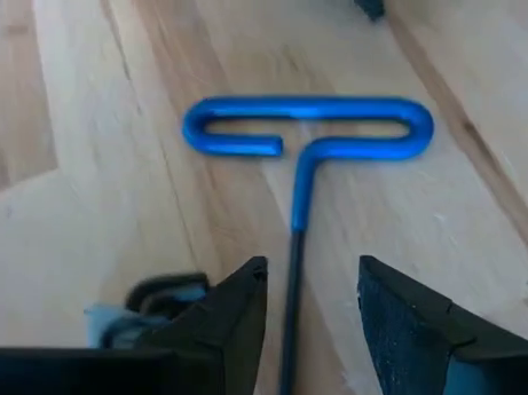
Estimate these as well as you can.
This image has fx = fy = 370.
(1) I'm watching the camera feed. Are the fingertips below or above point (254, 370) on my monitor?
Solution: In the photo, the fingertips are above point (254, 370).
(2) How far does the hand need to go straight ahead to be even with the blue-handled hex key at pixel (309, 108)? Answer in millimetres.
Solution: Close to 67 mm.
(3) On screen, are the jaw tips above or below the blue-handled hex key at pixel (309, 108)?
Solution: The jaw tips appear below the blue-handled hex key at pixel (309, 108) in the image.
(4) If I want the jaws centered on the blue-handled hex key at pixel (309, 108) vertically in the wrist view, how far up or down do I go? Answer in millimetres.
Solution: Moving 42 mm up aligns it.
